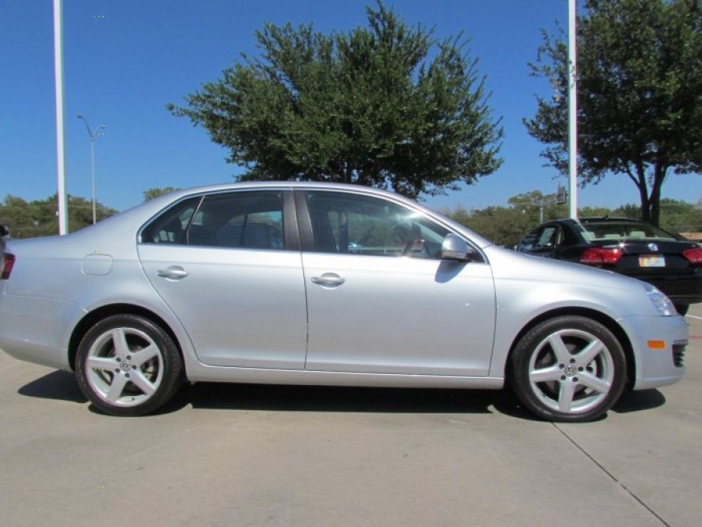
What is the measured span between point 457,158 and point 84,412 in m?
13.6

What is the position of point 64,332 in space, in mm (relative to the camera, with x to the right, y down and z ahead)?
(-2071, 496, 4139)

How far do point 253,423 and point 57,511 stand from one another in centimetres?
149

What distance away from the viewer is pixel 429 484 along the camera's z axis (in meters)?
3.16

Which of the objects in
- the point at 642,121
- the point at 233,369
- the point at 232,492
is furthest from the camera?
the point at 642,121

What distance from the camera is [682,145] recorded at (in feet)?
43.0

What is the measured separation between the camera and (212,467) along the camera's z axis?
11.0 ft

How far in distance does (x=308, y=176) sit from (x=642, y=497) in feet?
45.9

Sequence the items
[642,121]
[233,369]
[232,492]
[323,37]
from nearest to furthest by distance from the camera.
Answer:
[232,492] → [233,369] → [642,121] → [323,37]

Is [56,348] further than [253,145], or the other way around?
[253,145]

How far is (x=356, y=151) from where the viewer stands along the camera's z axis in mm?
14602

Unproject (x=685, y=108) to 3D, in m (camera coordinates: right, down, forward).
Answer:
(7.20, -3.33, 12.73)

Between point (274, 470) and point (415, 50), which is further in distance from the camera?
point (415, 50)

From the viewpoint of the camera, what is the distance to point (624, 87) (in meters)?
13.2

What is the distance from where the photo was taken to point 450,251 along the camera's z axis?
12.9ft

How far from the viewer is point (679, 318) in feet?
14.1

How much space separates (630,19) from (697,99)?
2220 millimetres

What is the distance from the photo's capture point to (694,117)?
1242cm

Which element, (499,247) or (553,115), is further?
(553,115)

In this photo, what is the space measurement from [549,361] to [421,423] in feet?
3.32

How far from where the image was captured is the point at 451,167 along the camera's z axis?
16.5 meters

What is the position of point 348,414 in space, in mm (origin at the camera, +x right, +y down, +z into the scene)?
(-21, 1131, 4318)

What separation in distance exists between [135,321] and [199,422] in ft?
2.81
